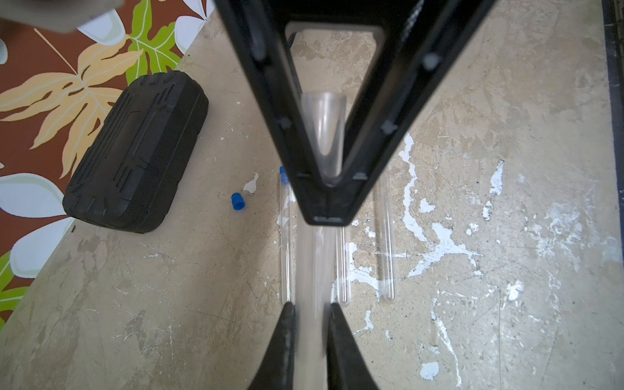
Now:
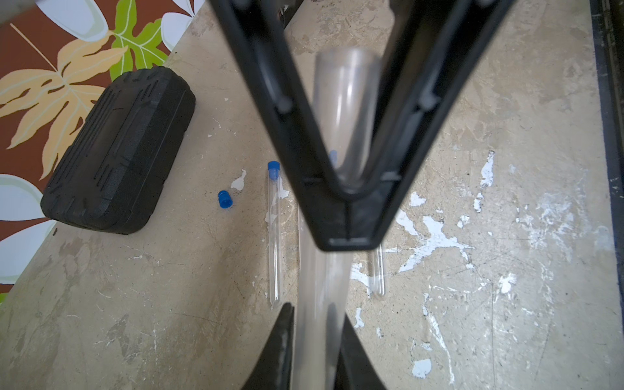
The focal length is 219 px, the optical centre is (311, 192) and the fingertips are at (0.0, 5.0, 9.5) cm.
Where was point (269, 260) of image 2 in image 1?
[281, 262]
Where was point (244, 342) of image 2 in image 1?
[257, 340]
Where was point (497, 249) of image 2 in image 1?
[505, 257]
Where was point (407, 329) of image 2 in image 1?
[415, 332]
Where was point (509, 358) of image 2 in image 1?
[515, 363]
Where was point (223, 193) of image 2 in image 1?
[236, 196]
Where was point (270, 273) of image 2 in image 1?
[282, 275]
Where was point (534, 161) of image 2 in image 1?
[543, 171]
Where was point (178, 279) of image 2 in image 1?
[192, 277]
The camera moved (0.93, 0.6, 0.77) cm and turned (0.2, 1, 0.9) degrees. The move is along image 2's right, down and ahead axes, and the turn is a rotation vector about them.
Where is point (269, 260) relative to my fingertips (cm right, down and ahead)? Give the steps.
Match in image 1: (281, 262)
Lens distortion: small
Without the rotation = (281, 262) rotated by (-0.2, -1, -0.9) degrees = (278, 264)
Parallax in x = 278 − 269 = 9 px, too small to triangulate
Estimated depth ≈ 25.3 cm
Right of the camera ≈ -4.8 cm
Down from the camera ≈ 7.4 cm
Offset = (right, down, depth) − fingertips = (-4.8, 7.4, 25.3) − (0.0, 5.0, 9.5) = (-4.8, 2.4, 15.8) cm
Between the fingers? no
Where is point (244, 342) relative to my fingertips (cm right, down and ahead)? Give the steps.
Match in image 1: (257, 340)
Lens distortion: small
Without the rotation = (257, 340) rotated by (-0.2, -1, -0.9) degrees = (255, 343)
Parallax in x = 255 − 244 = 11 px
Pixels from centre = 255 − 311 = -56 px
Depth = (focal length × move right − pixels from centre × move ahead) ÷ parallax = (219 × 0.93 − (-56) × 0.77) ÷ 11 = (203.67 − (-43.12)) ÷ 11 = 246.79 ÷ 11 = 22.4 cm
Right of the camera ≈ -6.8 cm
Down from the camera ≈ 14.3 cm
Offset = (right, down, depth) − fingertips = (-6.8, 14.3, 22.4) − (0.0, 5.0, 9.5) = (-6.8, 9.3, 12.9) cm
Between the fingers? no
